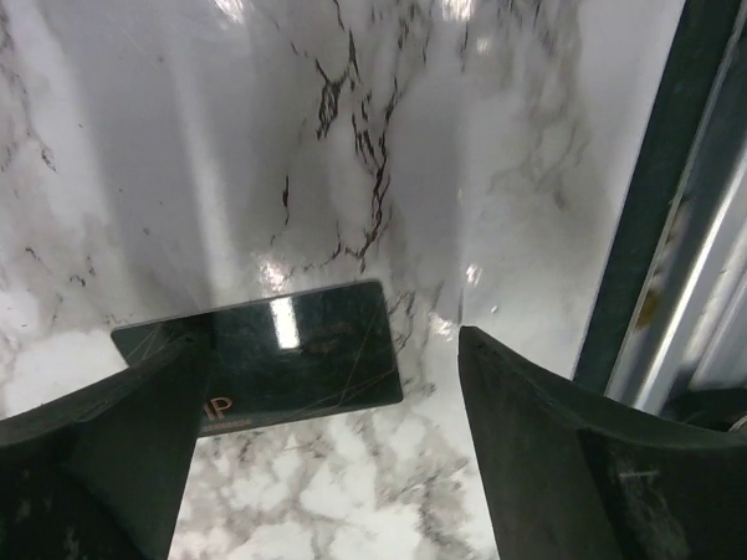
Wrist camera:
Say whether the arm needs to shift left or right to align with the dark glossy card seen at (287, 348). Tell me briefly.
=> From what I can see, left.
